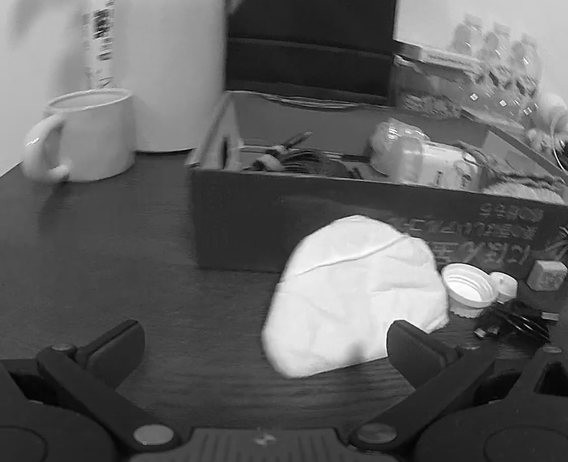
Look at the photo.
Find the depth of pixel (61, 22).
552 millimeters
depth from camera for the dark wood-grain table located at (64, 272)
225 millimeters
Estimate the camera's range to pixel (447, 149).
299 millimeters
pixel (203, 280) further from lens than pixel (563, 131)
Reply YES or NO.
NO
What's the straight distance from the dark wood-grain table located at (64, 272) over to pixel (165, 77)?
244 millimeters
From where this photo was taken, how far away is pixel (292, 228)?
225 millimeters
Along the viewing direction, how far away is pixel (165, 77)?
372 millimeters
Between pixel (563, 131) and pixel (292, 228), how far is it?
695 millimeters
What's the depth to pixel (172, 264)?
245 millimeters
